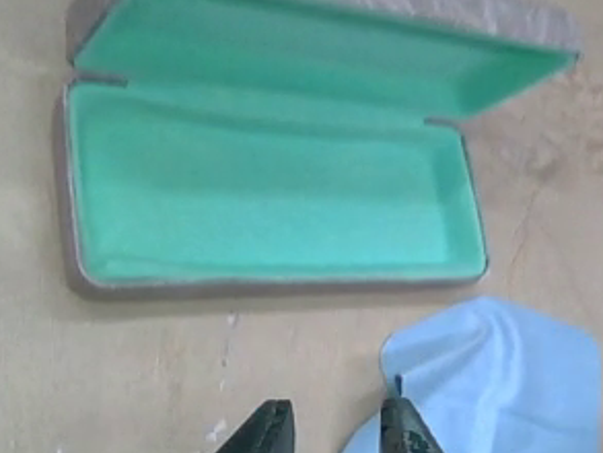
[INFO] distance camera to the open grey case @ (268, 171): 289 millimetres
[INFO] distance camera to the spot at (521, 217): 356 millimetres
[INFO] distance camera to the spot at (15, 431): 225 millimetres
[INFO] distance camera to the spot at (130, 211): 257 millimetres
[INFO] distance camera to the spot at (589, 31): 424 millimetres
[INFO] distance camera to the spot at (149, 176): 265 millimetres
